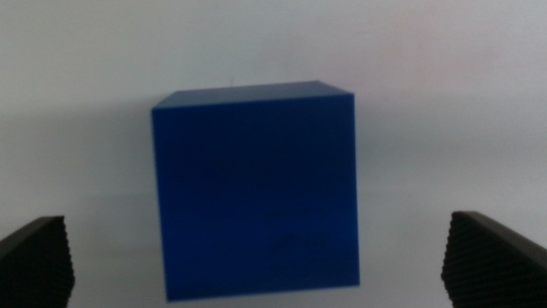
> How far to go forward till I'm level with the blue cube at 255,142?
0.009 meters
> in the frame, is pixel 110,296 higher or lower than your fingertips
lower
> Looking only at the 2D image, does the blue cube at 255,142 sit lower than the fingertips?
no
